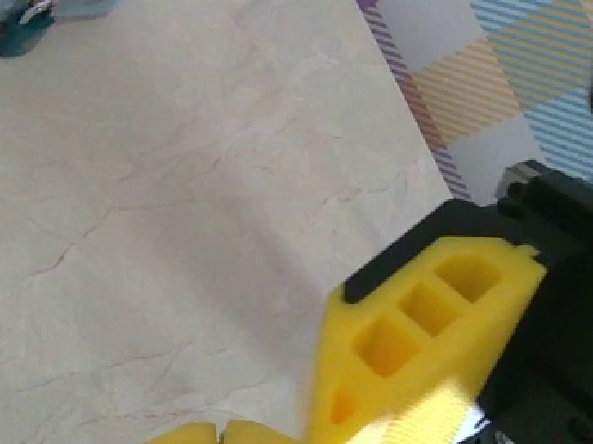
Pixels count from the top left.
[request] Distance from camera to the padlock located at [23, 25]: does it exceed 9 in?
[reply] yes
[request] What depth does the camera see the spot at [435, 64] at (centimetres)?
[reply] It's 71.4 cm away.
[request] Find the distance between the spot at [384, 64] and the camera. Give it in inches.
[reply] It's about 25.8 in away.
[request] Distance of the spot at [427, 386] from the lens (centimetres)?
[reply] Maybe 11.9 cm.
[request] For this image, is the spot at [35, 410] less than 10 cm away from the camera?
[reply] no
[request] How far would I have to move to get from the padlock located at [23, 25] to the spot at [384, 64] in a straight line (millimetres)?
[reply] Around 420 mm, point to point.
